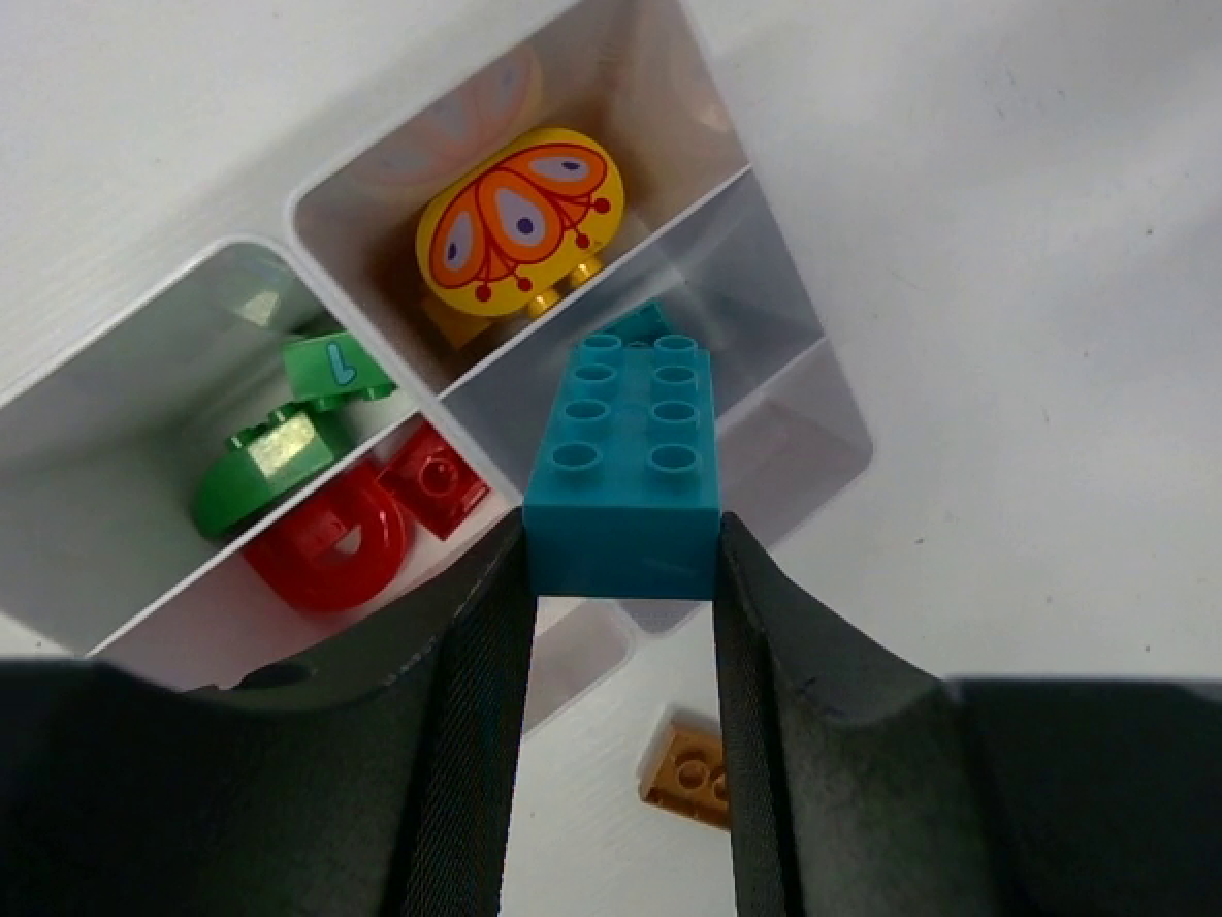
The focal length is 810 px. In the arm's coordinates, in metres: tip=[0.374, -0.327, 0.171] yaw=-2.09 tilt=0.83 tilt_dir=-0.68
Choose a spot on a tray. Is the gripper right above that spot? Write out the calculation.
Tray: at (684, 48)
Going straight down, the gripper lands at: (625, 522)
Offset right in the picture ≈ 0.017 m
Offset up in the picture ≈ 0.099 m
Picture right, in the arm's axes = (cos(yaw), sin(yaw)) = (cos(-2.09), sin(-2.09)) = (-0.496, -0.868)
Picture up, in the arm's axes = (-sin(yaw), cos(yaw)) = (0.868, -0.496)
Move = offset right × picture right + offset up × picture up = 0.017 × (-0.496, -0.868) + 0.099 × (0.868, -0.496) = (0.078, -0.064) m
Target = tip + move = (0.374, -0.327) + (0.078, -0.064) = (0.452, -0.391) m
Distance to move = √(0.078² + (-0.064)²) = 0.101 m
Lined up (within 0.02 m)? 0.101 ≥ 0.02, so no
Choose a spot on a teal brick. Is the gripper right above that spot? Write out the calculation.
Teal brick: at (624, 453)
Going straight down, the gripper lands at: (625, 522)
Offset right in the picture ≈ -0.002 m
Offset up in the picture ≈ 0.013 m
Picture right, in the arm's axes = (cos(yaw), sin(yaw)) = (cos(-2.09), sin(-2.09)) = (-0.496, -0.868)
Picture up, in the arm's axes = (-sin(yaw), cos(yaw)) = (0.868, -0.496)
Move = offset right × picture right + offset up × picture up = -0.002 × (-0.496, -0.868) + 0.013 × (0.868, -0.496) = (0.012, -0.005) m
Target = tip + move = (0.374, -0.327) + (0.012, -0.005) = (0.386, -0.332) m
Distance to move = √(0.012² + (-0.005)²) = 0.013 m
Lined up (within 0.02 m)? 0.013 < 0.02, so yes
